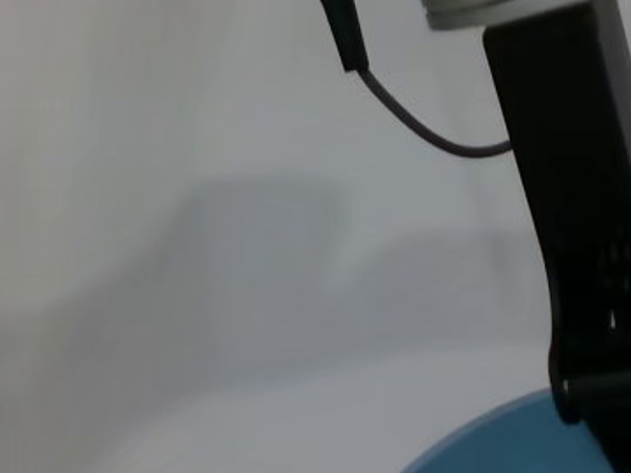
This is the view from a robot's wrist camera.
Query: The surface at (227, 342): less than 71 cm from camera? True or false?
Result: True
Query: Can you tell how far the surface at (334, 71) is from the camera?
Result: Roughly 59.0 cm.
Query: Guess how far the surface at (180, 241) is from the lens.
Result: Depth: 53.0 cm.
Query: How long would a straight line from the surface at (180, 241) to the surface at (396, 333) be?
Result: Around 12.5 cm.
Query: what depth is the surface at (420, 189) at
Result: Looks like 52.3 cm.
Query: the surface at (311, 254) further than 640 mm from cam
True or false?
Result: False
